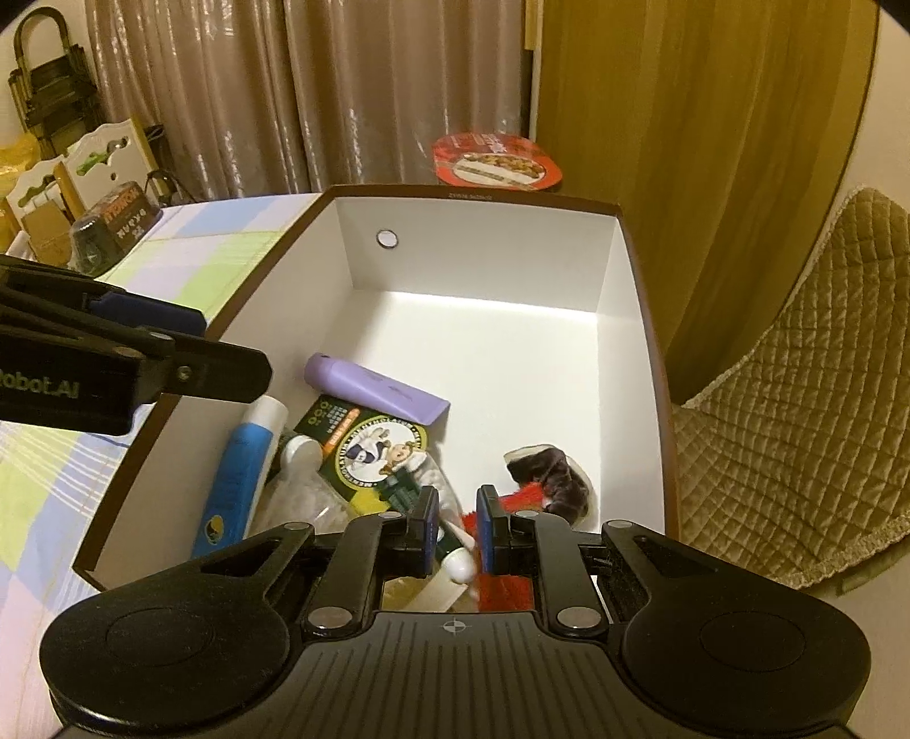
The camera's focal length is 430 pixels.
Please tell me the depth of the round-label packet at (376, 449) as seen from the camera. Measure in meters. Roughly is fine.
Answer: 0.28 m
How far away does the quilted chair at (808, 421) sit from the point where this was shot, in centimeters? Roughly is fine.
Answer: 42 cm
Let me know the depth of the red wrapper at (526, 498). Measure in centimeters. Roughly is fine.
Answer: 22 cm
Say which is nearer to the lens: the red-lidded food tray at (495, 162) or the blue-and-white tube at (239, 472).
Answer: the blue-and-white tube
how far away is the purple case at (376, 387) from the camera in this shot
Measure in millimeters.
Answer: 304 mm
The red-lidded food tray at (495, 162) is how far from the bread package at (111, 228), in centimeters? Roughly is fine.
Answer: 60 cm
